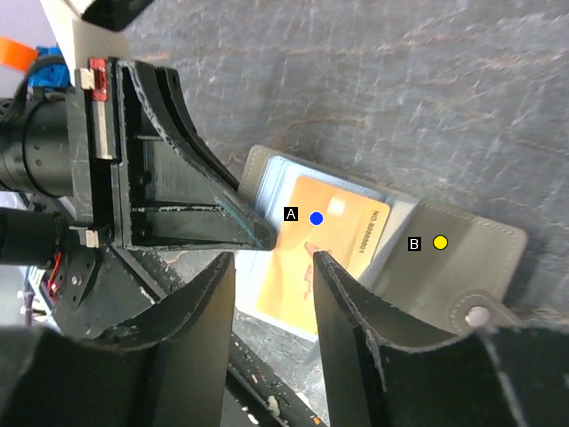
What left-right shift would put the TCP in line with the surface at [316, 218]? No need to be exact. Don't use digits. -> Right by two centimetres.
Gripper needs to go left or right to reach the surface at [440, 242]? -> Right.
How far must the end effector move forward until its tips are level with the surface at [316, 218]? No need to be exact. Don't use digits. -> Six centimetres.
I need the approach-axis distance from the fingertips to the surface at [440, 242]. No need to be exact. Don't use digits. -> Three centimetres.
